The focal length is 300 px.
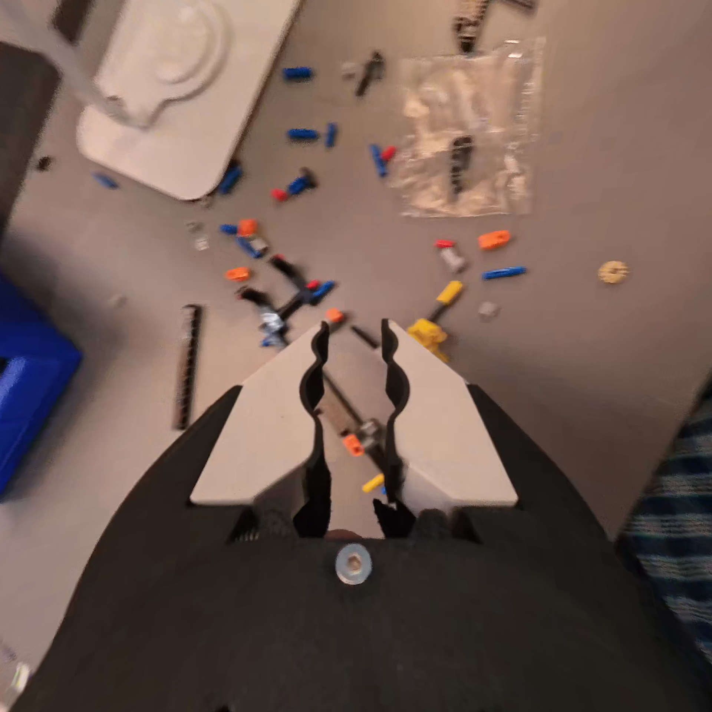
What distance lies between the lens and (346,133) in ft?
0.731

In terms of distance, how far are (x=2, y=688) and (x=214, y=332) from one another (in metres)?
0.434

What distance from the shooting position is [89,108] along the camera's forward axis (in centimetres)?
27.9

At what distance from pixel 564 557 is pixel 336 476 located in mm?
177

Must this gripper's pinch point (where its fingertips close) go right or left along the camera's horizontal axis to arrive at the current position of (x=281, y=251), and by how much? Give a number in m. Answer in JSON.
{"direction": "left", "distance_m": 0.058}

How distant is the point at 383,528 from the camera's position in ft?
0.671

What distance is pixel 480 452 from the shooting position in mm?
72

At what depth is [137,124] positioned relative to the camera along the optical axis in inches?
9.98

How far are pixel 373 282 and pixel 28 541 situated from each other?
39.8 centimetres

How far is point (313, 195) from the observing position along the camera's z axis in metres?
0.227

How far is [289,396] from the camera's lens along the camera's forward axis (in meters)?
0.089

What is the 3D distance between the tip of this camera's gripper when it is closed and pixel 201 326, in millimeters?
159

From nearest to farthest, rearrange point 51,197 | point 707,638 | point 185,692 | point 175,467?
point 185,692 → point 175,467 → point 707,638 → point 51,197

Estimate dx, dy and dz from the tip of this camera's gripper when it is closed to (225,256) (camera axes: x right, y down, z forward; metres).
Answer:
(-0.107, -0.066, 0.092)

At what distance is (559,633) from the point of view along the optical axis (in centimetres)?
4.2

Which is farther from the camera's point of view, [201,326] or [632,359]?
[201,326]

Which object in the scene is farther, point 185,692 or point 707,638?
point 707,638

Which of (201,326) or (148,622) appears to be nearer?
(148,622)

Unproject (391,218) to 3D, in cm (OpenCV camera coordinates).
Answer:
(2.5, -9.7, 21.2)

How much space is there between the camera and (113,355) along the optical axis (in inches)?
10.48

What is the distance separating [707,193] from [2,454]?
0.533 meters

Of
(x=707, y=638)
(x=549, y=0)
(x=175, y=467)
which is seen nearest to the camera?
(x=175, y=467)

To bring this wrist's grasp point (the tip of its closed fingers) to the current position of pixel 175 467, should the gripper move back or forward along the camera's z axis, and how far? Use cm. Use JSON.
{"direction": "back", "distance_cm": 8.3}

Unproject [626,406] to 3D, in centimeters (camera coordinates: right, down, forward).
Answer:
(15.8, 3.0, 17.5)

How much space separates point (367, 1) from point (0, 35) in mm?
405

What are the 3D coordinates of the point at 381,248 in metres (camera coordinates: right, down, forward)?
(0.018, -0.077, 0.213)

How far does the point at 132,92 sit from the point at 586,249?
38.7 centimetres
